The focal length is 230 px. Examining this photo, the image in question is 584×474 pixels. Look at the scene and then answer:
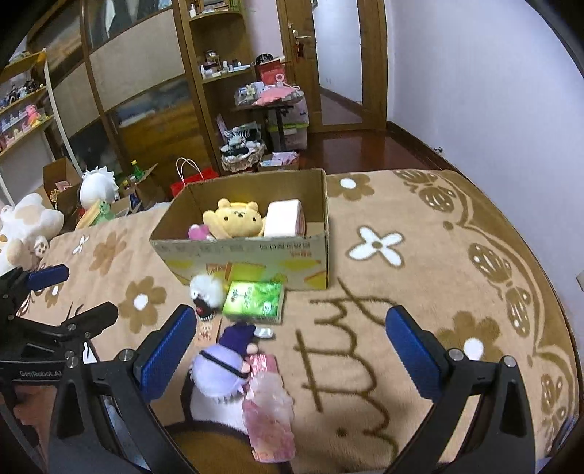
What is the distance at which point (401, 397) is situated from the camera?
0.625 feet

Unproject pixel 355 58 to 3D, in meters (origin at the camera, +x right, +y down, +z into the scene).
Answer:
(0.551, -1.574, 1.390)

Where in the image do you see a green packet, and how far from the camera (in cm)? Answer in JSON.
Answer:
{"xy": [253, 301], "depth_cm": 27.7}

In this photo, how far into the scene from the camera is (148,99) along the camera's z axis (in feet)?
3.352

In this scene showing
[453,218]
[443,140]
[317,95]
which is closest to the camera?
[453,218]

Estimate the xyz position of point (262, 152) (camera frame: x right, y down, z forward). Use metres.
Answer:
(-0.183, -0.567, 1.352)

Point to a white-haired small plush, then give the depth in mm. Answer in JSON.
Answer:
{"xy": [208, 292], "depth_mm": 291}

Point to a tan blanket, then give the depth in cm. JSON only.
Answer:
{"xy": [419, 226], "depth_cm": 35.5}

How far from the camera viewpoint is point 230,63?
3.546ft

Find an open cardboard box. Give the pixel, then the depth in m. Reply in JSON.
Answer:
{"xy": [255, 255], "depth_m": 0.262}

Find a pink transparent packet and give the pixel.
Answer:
[268, 408]

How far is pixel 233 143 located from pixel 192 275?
1.133 meters

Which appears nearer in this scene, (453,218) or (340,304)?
(340,304)

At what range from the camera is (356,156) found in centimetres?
156.1

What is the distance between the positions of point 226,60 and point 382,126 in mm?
1545

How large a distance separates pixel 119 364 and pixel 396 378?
0.267 metres

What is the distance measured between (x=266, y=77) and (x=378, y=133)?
3.833ft

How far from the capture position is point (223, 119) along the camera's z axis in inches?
53.04

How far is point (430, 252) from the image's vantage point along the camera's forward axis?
0.313 m

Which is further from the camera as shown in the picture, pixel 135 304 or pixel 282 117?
pixel 282 117

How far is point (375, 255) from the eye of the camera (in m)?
0.330

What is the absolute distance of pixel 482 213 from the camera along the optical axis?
1.220ft
